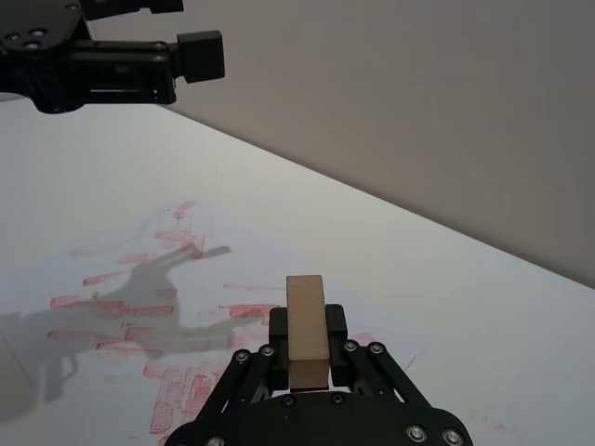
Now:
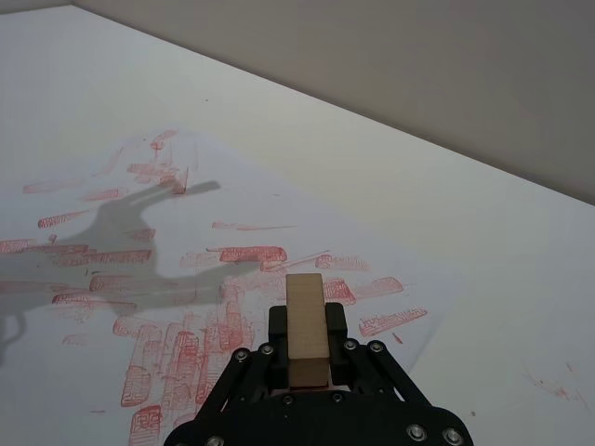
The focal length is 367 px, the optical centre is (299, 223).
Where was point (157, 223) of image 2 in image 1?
[179, 283]
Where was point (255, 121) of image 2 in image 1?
[261, 193]
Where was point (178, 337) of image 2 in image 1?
[195, 379]
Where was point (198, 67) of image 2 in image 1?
[214, 143]
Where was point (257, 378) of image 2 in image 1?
on the gripper
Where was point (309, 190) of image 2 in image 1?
[304, 255]
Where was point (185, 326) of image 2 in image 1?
[200, 370]
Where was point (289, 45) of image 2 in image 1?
[292, 127]
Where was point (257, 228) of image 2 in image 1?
[260, 288]
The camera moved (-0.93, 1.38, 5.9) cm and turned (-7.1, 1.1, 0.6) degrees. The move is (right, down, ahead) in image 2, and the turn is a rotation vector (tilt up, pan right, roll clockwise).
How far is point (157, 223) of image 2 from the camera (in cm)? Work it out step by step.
In image 1: (179, 283)
Lens distortion: small
With the camera's turn undone = (179, 283) rotated by (7.1, -1.1, -0.6) degrees = (173, 239)
Shift in x = 173 - 157 = 16 px
Pixels from centre = 173 - 299 = -126 px
Depth = (focal length * move right - pixels from centre * move ahead) / shift = (367 * (-0.93) - (-126) * 5.9) / 16 = (-341.31 - (-743.4)) / 16 = 402.09 / 16 = 25.1 cm
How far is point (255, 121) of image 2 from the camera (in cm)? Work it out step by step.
In image 1: (261, 193)
Lens distortion: small
With the camera's turn undone = (261, 193) rotated by (7.1, -1.1, -0.6) degrees = (253, 147)
Shift in y = 147 - 121 = 26 px
Pixels from centre = 147 - 223 = -76 px
Depth = (focal length * move down - pixels from centre * move ahead) / shift = (367 * 1.38 - (-76) * 5.9) / 26 = (506.46 - (-448.4)) / 26 = 954.86 / 26 = 36.7 cm
